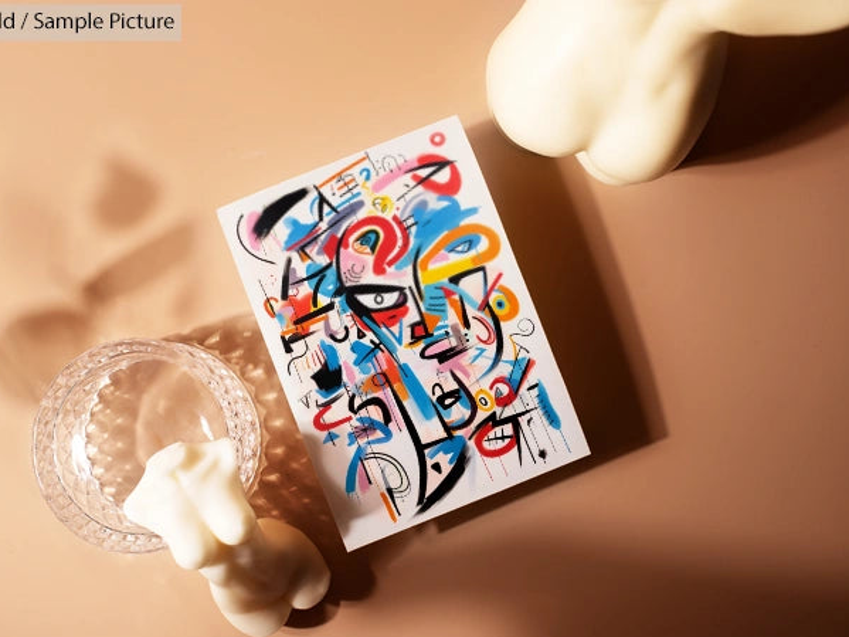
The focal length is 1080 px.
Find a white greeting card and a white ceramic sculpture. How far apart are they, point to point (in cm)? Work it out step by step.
White greeting card: pixel (401, 331), depth ≈ 43.3 cm
White ceramic sculpture: pixel (227, 536), depth ≈ 38.3 cm
Offset across the image ≈ 9.6 cm
Depth offset = 43.3 - 38.3 = 5.0 cm
Straight-line distance = √(offset across the image² + depth offset²) = √(9.6² + 5.0²) = 10.8 cm
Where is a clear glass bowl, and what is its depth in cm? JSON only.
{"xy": [132, 430], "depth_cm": 46.4}
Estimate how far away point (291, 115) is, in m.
0.46
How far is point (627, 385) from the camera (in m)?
0.47
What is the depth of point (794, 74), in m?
0.47
